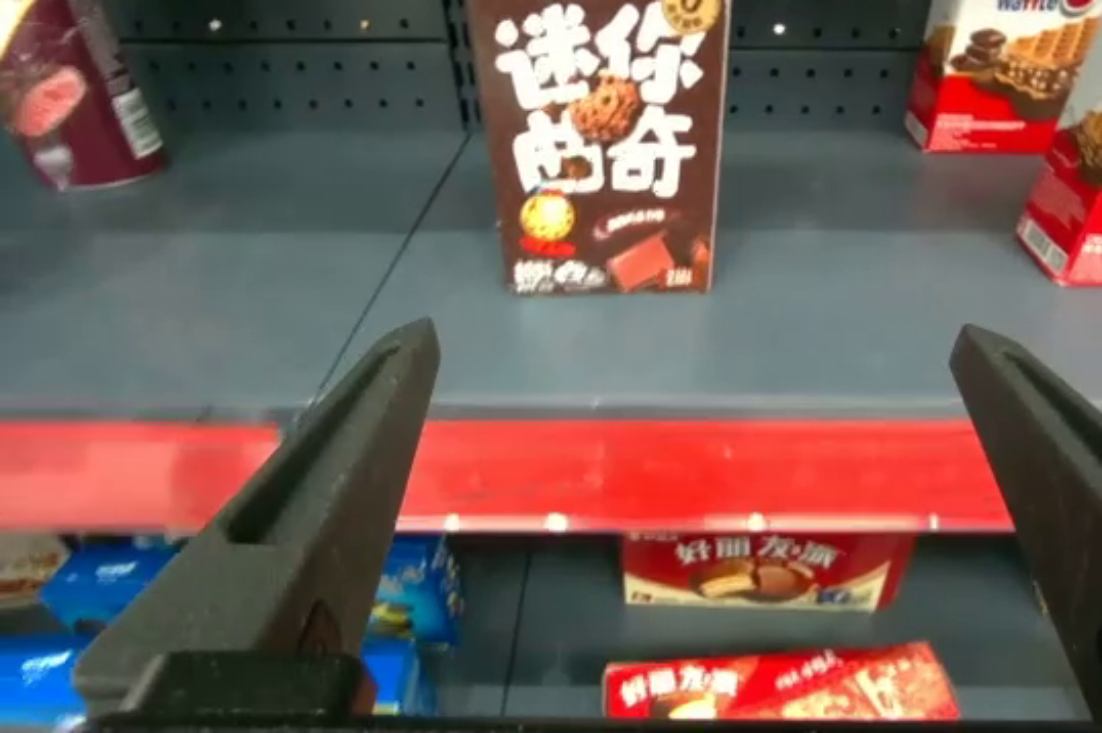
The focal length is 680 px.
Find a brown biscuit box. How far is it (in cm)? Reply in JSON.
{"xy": [599, 64], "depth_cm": 24.4}
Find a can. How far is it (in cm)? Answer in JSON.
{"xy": [74, 111], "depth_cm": 37.1}
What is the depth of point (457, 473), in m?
0.245
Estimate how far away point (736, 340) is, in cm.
27.3
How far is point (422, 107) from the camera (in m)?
0.487
